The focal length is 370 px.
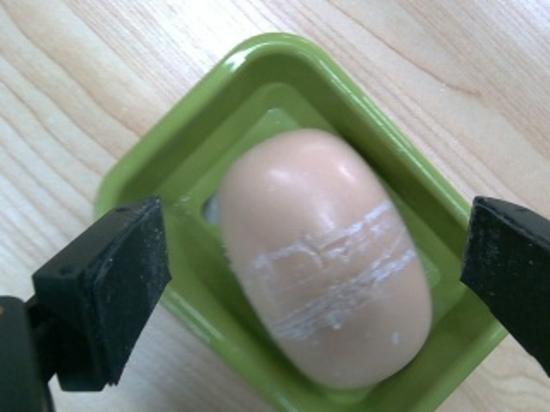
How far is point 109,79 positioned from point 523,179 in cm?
18.0

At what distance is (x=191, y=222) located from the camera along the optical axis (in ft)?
0.490

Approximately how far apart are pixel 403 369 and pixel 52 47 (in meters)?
0.185

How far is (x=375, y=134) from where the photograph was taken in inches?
4.78

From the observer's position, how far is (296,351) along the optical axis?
12.4cm

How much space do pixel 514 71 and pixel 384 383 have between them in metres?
0.144

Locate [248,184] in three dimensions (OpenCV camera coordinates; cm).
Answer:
(-0.8, -0.7, 11.9)

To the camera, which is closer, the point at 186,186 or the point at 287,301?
the point at 287,301

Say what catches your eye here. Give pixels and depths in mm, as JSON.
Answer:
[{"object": "green soap dish", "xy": [189, 146], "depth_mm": 135}, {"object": "peach soap bar", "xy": [322, 258], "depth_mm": 115}]

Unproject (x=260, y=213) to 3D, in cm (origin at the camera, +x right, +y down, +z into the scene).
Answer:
(-0.4, 0.2, 11.7)

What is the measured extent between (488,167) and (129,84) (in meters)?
0.155

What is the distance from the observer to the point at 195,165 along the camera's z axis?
0.146m

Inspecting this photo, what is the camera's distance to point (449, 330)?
13.4 centimetres

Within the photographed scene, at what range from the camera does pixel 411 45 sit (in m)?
0.155

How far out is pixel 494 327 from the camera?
0.119 metres

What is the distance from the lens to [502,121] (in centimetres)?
15.8

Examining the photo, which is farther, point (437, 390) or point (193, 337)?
point (193, 337)
